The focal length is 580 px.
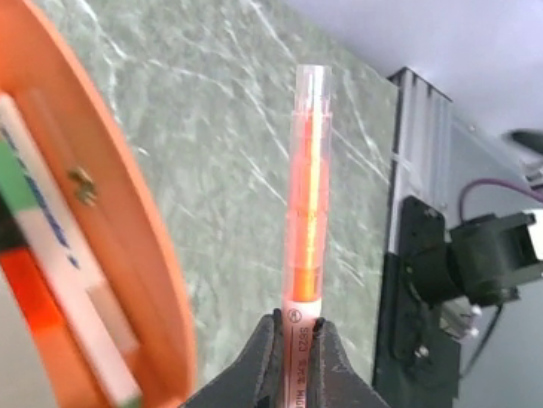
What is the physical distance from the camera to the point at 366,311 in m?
0.590

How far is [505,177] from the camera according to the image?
83.8 centimetres

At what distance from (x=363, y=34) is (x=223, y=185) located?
316 millimetres

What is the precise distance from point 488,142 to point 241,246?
480 millimetres

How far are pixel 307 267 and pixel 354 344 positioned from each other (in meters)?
0.457

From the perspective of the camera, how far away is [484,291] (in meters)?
0.543

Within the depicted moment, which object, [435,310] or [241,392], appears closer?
[241,392]

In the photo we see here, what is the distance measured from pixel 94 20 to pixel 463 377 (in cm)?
52.4

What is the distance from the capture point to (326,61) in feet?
2.245

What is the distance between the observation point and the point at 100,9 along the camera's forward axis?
53.1cm

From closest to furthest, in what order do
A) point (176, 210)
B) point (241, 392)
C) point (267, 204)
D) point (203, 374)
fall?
point (241, 392)
point (203, 374)
point (176, 210)
point (267, 204)

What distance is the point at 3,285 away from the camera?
0.168 meters

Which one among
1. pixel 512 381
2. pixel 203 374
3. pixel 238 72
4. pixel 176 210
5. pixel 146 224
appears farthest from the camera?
pixel 512 381

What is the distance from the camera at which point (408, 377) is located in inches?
23.10

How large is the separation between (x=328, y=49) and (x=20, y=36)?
19.64 inches

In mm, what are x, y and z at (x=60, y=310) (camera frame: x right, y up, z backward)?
(-80, -41, -226)

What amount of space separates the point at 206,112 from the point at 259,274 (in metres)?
0.158

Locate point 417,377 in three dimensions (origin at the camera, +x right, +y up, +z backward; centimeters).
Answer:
(15.4, -18.3, -59.1)

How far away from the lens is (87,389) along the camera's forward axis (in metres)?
0.221

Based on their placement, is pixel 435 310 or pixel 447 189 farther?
pixel 447 189

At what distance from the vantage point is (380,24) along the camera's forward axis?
0.718 meters

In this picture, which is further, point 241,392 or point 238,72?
point 238,72

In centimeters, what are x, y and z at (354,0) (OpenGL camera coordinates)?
(9.8, 23.5, -69.5)
